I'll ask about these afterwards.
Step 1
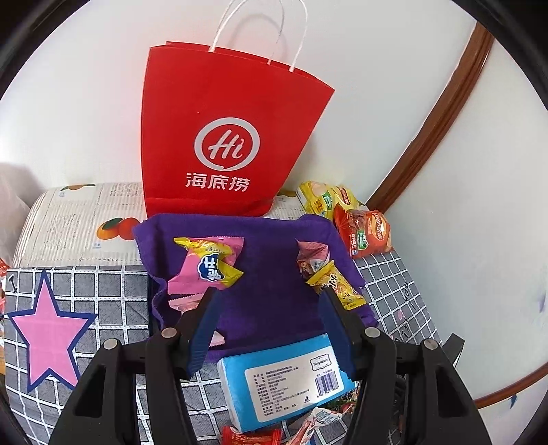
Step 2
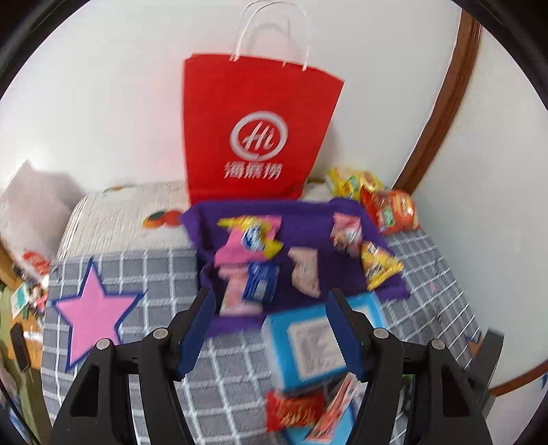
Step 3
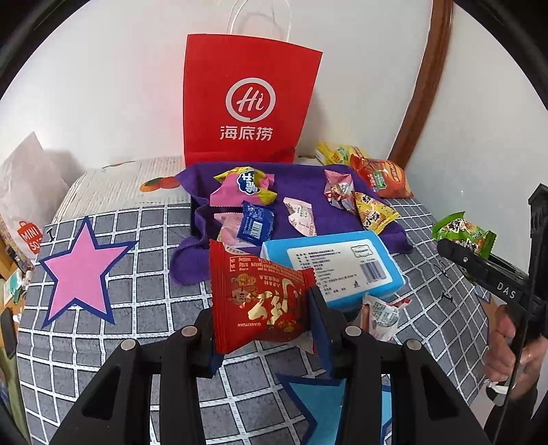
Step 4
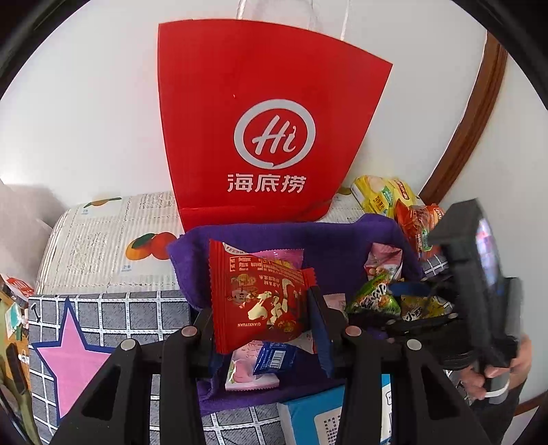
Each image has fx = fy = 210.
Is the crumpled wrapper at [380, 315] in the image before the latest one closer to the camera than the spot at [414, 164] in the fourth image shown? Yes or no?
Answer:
Yes.
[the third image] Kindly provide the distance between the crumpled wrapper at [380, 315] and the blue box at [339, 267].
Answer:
7.0 cm.
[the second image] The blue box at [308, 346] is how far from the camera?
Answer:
20.3 cm.
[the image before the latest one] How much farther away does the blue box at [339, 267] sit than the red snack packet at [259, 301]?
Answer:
11.7 cm.
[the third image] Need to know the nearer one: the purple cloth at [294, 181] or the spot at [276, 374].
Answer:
The spot at [276, 374].
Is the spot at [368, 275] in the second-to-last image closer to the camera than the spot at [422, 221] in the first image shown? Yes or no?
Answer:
Yes.
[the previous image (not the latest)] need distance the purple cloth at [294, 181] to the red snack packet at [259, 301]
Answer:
34.0 cm.
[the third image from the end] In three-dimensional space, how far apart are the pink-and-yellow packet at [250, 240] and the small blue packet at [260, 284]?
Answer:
6.1 cm.
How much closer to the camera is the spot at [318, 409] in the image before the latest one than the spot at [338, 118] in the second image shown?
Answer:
26.6 cm.
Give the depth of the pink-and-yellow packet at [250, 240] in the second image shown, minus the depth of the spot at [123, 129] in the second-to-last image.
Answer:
-5.4 cm.
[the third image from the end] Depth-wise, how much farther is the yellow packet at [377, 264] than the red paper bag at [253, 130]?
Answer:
4.4 cm.
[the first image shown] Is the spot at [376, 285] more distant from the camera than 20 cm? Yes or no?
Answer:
Yes.
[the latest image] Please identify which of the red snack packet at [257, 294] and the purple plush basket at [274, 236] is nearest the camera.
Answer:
The red snack packet.
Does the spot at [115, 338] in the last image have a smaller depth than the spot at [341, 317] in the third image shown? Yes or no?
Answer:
No.
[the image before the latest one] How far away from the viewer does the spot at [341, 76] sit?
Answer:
39.5 cm.
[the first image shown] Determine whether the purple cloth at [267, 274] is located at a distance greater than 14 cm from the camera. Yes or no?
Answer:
Yes.
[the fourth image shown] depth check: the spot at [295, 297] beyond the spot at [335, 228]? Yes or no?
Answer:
No.
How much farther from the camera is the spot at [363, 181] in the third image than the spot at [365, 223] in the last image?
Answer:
8.8 cm.
